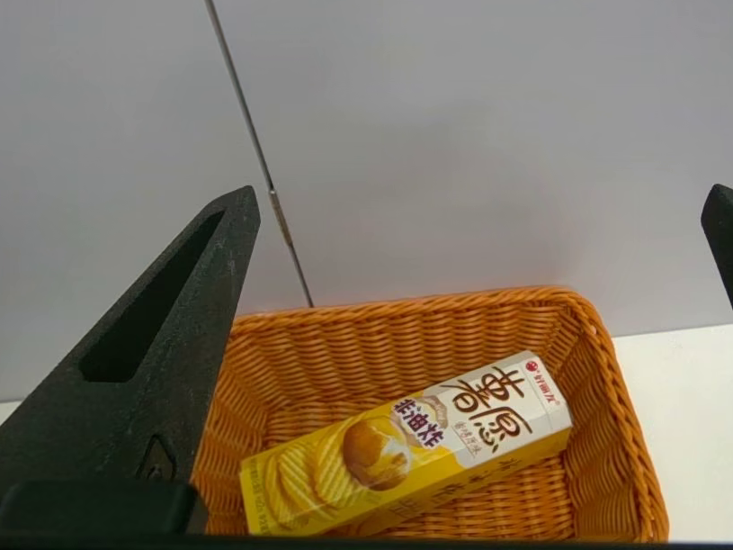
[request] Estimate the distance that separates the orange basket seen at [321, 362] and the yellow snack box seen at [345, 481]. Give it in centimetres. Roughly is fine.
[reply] 11
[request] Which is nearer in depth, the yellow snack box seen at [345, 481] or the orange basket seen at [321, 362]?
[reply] yellow snack box
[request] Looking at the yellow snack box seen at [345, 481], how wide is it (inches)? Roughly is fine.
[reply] 3
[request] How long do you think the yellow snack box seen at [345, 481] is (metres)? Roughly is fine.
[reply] 0.21
